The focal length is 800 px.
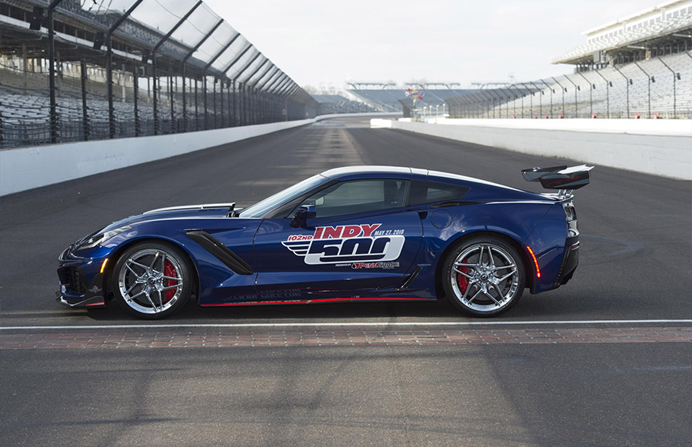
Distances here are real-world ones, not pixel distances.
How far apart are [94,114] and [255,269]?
54.2 feet

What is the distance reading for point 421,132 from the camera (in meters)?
66.6

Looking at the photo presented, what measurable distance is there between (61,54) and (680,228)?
16.0 meters

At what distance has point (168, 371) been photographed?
4.75 metres

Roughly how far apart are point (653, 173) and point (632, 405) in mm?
17348

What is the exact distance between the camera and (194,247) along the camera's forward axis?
5945 mm

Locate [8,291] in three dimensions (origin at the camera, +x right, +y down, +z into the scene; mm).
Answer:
(-2969, 596, 7043)

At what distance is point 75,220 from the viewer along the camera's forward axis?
38.2ft

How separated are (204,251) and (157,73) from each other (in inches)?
959

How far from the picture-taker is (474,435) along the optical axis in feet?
12.4

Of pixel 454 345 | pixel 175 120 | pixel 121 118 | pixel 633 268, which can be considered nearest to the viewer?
pixel 454 345

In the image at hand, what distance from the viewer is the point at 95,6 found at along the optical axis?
21.5 m

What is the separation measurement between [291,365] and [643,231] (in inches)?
281

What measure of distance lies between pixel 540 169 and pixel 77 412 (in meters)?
4.19

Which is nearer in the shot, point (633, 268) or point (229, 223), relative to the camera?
point (229, 223)

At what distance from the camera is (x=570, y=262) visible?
6172 mm

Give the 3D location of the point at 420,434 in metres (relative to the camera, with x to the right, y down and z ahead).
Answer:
(0.35, 1.00, 3.78)

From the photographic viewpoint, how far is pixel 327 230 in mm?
5973

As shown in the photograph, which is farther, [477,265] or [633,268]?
[633,268]

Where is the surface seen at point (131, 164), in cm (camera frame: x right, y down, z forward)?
(-644, -178, 2405)

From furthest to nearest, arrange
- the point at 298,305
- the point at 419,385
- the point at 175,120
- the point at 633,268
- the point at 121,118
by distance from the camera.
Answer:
1. the point at 175,120
2. the point at 121,118
3. the point at 633,268
4. the point at 298,305
5. the point at 419,385

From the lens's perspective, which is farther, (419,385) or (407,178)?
(407,178)

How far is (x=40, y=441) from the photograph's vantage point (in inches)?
146
